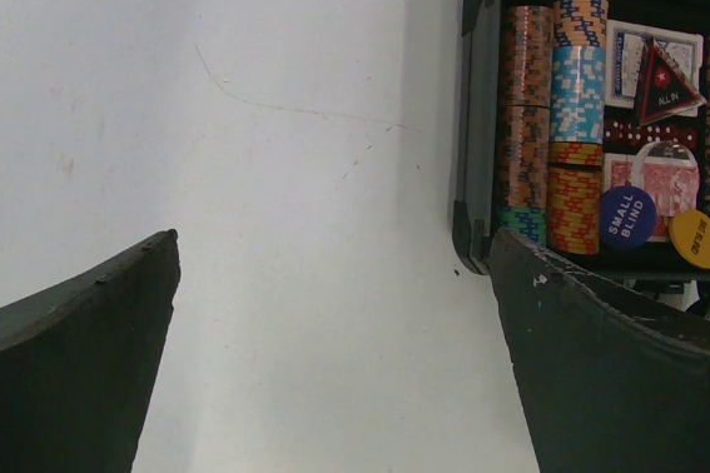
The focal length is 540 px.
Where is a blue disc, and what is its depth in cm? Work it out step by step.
Pixel: (627, 207)
Edges: (628, 185), (628, 248)
Size in pixels = 248 − 185 = 63 px
Physical size ≈ 4.6 cm
Distance = focal length × physical size ÷ size in pixels = 540 × 4.6 ÷ 63 = 39.4 cm
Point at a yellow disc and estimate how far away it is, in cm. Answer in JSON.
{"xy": [698, 238], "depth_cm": 40.3}
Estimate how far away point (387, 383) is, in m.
0.374
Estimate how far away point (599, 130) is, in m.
0.374
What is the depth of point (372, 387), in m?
0.371
